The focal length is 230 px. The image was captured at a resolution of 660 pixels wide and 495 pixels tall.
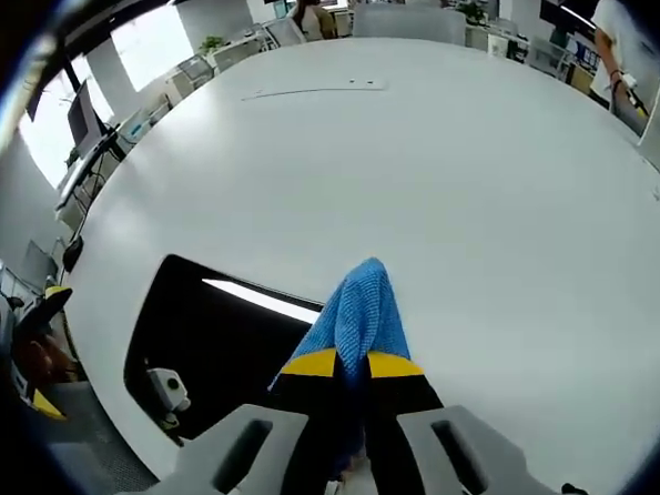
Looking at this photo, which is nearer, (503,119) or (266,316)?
(266,316)

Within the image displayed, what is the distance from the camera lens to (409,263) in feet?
0.513

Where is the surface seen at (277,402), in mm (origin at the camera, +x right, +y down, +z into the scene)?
(-18, 52, 65)

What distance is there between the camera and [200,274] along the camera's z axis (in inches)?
7.13

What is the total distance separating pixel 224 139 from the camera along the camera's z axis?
0.311 m

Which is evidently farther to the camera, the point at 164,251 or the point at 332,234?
the point at 164,251

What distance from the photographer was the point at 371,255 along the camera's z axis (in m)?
0.165

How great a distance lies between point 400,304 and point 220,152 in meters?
0.305

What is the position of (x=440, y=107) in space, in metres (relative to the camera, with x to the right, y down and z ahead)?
(0.156, -0.201, 0.261)

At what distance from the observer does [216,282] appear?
174mm

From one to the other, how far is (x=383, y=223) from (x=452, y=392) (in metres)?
0.131

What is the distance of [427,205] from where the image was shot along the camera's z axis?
179mm

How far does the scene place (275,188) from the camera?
22.1cm

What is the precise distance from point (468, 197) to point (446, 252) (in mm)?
64

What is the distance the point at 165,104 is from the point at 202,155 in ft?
15.129

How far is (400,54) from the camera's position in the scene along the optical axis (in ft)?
1.408

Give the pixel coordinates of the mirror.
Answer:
(210, 343)

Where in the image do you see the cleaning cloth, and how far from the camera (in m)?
(358, 310), 0.103 m

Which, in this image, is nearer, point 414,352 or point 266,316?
point 414,352
